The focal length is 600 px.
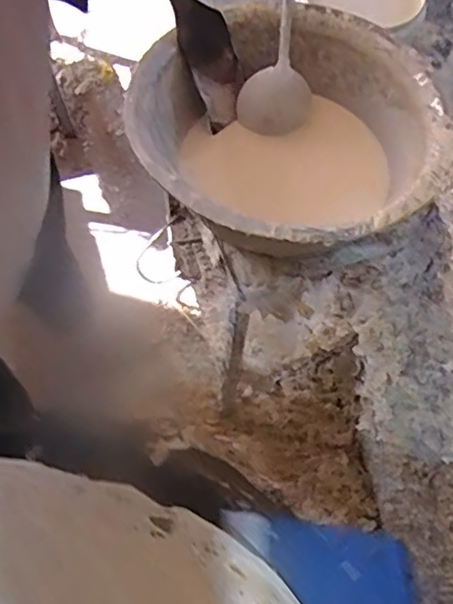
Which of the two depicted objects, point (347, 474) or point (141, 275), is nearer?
point (347, 474)

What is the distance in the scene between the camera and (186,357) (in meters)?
1.320

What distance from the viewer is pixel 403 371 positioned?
861mm

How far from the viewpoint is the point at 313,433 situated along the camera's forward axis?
3.805 feet

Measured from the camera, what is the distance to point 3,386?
887 mm

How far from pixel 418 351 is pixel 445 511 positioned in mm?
215

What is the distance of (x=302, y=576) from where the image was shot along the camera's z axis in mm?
422

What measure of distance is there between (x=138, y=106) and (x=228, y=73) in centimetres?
19.1

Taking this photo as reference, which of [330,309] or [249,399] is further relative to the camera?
[249,399]

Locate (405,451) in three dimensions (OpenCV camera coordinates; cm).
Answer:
(27.2, 22.6, 90.8)

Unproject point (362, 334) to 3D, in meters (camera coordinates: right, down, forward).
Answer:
(0.246, 0.059, 1.075)

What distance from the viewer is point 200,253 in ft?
3.798

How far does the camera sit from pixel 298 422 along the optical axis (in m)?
1.176

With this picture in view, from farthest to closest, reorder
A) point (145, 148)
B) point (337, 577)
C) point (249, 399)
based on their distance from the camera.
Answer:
point (249, 399) → point (145, 148) → point (337, 577)

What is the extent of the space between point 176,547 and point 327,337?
643 millimetres

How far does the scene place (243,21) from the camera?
0.844 m

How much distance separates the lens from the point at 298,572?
42.4 cm

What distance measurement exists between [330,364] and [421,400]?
1.473ft

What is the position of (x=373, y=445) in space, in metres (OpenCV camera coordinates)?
(0.261, 0.254, 1.067)

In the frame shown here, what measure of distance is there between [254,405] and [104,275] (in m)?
0.490

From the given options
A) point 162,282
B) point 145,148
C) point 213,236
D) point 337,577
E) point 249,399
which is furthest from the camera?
point 162,282

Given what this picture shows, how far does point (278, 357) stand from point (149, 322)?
41.4 cm
